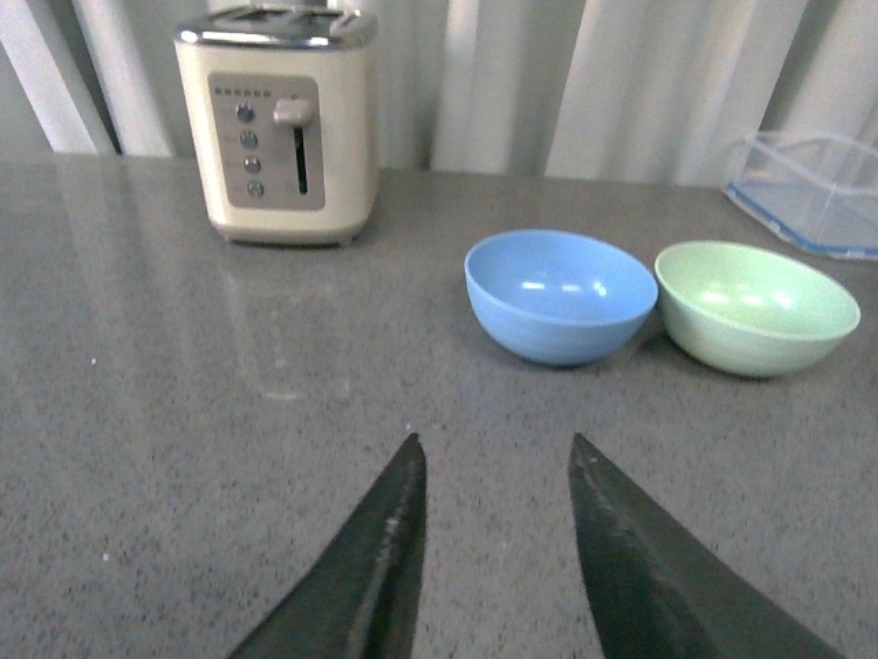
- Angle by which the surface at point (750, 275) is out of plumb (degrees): 28
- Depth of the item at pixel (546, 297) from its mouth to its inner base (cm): 4.4
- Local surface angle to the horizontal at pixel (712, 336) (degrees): 71
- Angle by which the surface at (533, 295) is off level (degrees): 15
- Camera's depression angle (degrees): 33
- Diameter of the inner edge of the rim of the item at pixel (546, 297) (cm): 12.8
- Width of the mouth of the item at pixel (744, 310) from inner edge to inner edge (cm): 12.7
